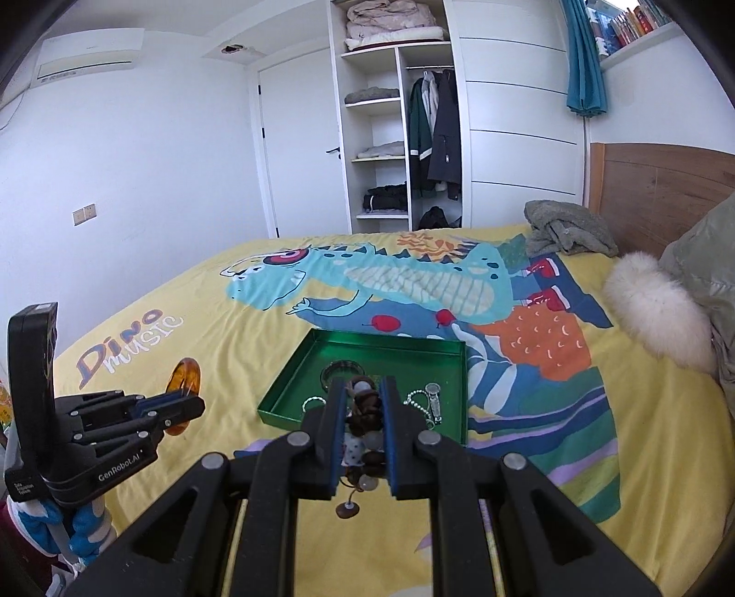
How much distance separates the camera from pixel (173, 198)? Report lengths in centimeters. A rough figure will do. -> 160 centimeters
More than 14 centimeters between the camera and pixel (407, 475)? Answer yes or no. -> no
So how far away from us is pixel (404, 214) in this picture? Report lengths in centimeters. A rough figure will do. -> 170 centimeters
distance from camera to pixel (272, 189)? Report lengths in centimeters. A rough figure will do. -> 244 centimeters
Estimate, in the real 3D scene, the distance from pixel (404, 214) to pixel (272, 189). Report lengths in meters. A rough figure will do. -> 1.46 meters
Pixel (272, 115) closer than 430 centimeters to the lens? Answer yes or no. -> yes
